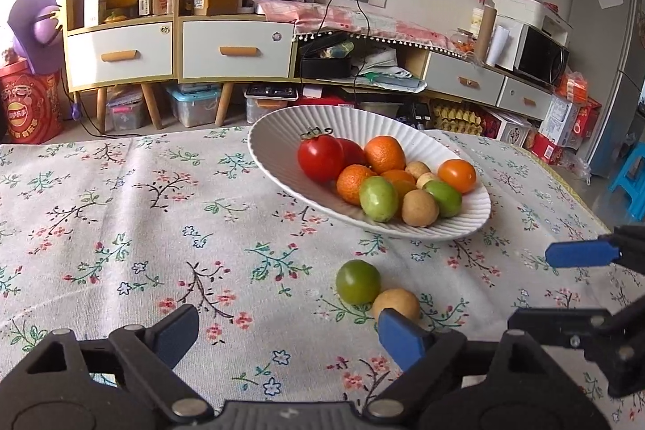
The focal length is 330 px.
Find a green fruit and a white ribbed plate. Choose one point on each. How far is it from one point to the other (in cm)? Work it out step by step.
Green fruit: pixel (357, 278), depth ≈ 18.8 cm
White ribbed plate: pixel (275, 139), depth ≈ 27.5 cm
Offset in the image plane ≈ 11.8 cm
Depth offset = 27.5 - 18.8 = 8.7 cm
Distance = sqrt(offset in the image plane^2 + depth offset^2) = sqrt(11.8^2 + 8.7^2) = 14.7 cm
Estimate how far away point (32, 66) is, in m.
0.77
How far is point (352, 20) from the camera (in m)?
0.97
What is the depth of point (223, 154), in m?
0.31
